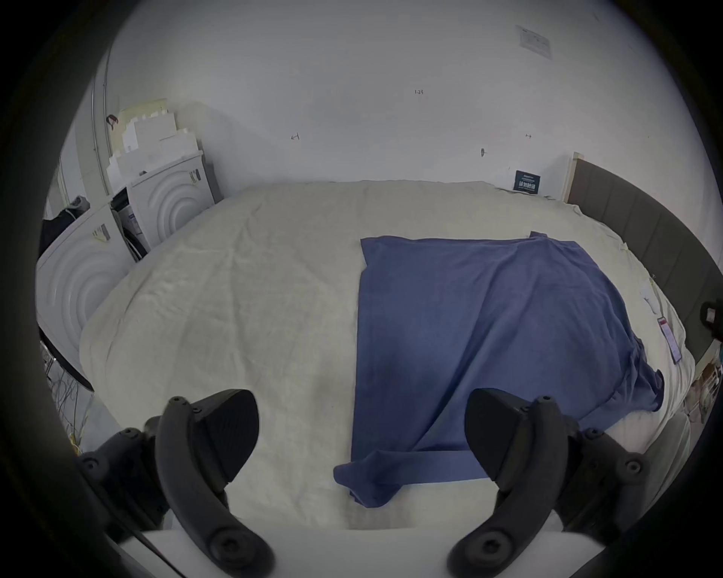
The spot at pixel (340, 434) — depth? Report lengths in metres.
0.194 meters
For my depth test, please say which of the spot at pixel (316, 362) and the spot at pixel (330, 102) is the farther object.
The spot at pixel (330, 102)
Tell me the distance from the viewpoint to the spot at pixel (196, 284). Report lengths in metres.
0.399 meters
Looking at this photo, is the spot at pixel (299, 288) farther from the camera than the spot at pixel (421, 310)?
Yes
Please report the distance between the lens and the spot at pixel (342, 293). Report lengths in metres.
0.353 meters
